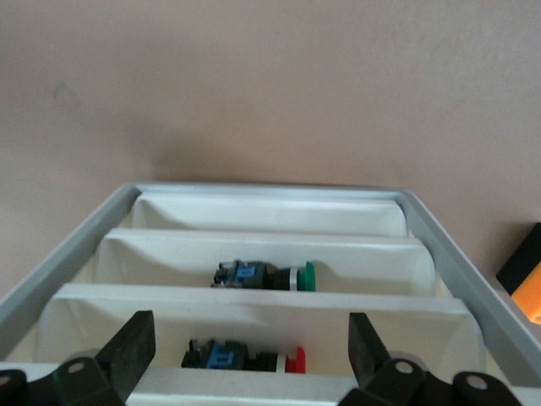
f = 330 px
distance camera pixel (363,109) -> about 11.5 in
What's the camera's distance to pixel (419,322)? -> about 7.6 in
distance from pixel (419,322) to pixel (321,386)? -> about 3.3 in
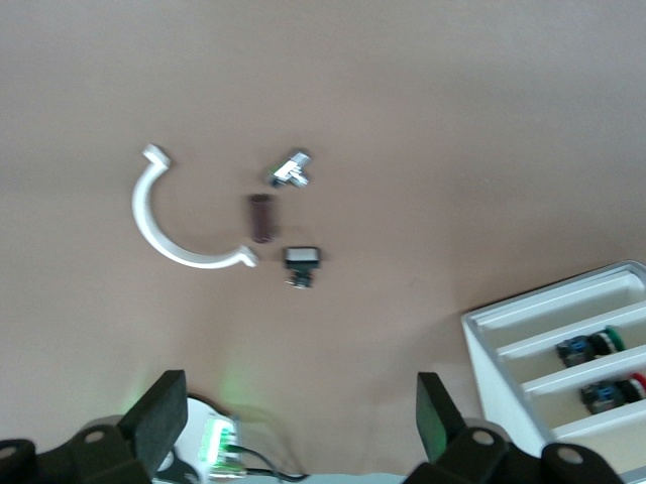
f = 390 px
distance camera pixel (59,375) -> about 25.7 in
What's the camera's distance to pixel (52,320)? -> about 23.5 in
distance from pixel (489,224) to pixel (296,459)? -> about 24.0 in
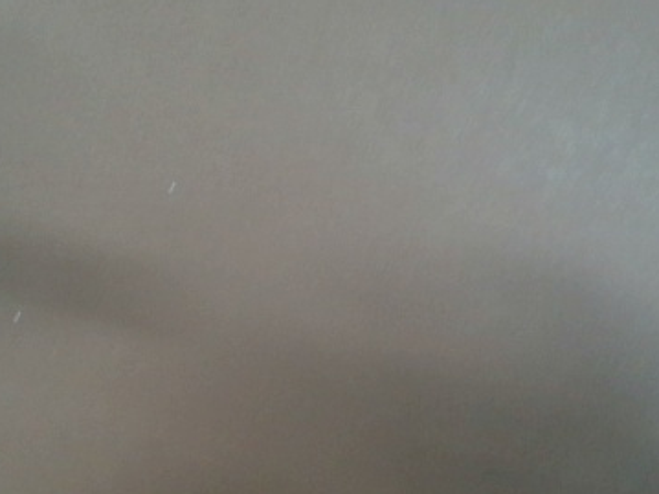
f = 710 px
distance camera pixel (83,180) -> about 12.6 in
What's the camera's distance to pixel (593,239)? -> about 14.4 in
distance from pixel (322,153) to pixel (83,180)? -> about 4.3 in
